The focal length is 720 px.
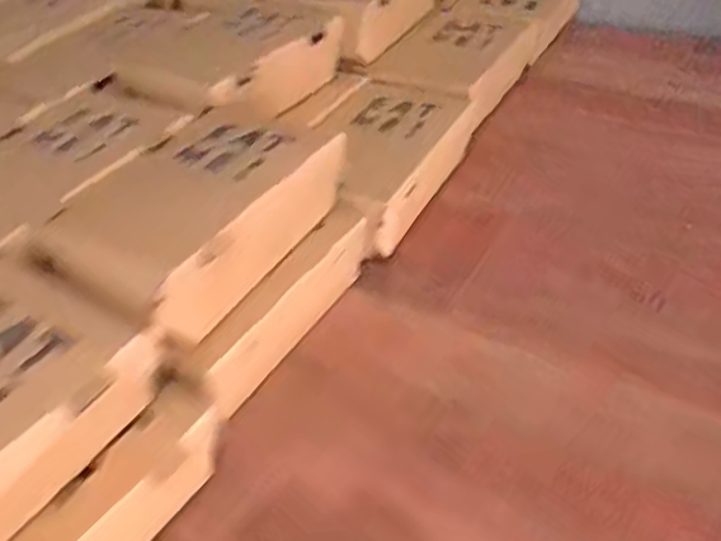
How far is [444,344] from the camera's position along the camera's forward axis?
410 mm

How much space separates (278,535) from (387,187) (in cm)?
22.0

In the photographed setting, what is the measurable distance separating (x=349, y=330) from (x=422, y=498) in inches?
4.70

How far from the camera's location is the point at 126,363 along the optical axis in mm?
284

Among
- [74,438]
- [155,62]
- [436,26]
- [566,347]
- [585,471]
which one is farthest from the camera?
[436,26]

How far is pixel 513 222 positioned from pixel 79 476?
314 millimetres

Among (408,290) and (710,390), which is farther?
(408,290)

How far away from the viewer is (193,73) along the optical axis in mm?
545

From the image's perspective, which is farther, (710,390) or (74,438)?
(710,390)

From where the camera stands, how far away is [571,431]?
357mm

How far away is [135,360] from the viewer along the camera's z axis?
0.288 m

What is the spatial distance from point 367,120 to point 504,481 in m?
0.279

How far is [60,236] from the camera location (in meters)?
0.343

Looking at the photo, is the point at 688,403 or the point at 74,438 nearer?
the point at 74,438

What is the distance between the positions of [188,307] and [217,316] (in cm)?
2.9

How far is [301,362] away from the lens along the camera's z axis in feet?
1.332

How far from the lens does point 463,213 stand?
502mm

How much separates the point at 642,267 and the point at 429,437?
0.184 m

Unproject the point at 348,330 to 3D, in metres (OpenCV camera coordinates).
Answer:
(-0.007, 0.036, 0.425)

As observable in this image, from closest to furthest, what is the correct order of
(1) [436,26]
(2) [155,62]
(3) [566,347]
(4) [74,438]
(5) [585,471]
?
(4) [74,438] → (5) [585,471] → (3) [566,347] → (2) [155,62] → (1) [436,26]

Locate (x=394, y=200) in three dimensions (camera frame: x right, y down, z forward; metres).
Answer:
(0.021, -0.044, 0.446)

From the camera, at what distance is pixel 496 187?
52.2cm

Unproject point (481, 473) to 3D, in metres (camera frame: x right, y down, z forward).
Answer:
(0.058, 0.097, 0.344)
